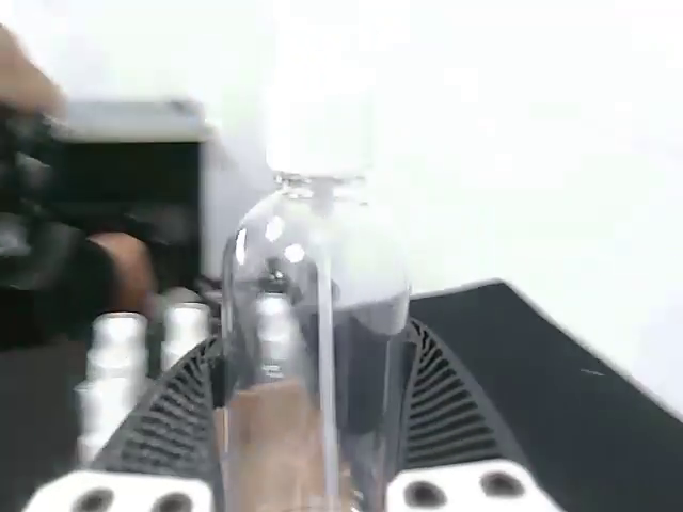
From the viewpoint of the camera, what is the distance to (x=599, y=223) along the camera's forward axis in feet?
1.738

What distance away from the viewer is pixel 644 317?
505 mm

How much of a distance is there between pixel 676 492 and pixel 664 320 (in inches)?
7.06

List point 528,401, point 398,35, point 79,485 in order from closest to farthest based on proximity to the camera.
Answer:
point 79,485 < point 528,401 < point 398,35

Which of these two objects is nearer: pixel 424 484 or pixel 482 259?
pixel 424 484

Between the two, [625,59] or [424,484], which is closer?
[424,484]

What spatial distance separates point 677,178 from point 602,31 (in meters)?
0.164

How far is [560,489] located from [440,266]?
360 mm

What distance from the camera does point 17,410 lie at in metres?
0.391

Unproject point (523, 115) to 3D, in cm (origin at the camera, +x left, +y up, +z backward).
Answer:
(-21.8, 15.5, -56.2)

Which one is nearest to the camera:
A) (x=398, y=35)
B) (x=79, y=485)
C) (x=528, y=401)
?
(x=79, y=485)

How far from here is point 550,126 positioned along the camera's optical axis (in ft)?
1.789

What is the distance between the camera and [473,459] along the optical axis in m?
0.086

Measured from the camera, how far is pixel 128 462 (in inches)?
3.28

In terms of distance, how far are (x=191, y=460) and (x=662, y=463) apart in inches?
17.35

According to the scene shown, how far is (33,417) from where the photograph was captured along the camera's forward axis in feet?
1.263

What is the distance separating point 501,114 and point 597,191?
0.140m

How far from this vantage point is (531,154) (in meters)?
0.569

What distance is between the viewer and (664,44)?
454 millimetres

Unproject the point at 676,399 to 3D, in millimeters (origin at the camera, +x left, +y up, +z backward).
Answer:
(-342, -150, -484)

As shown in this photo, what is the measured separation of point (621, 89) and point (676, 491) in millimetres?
365

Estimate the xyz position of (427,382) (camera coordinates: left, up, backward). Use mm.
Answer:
(-20, -28, -104)

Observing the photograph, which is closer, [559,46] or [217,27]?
[559,46]
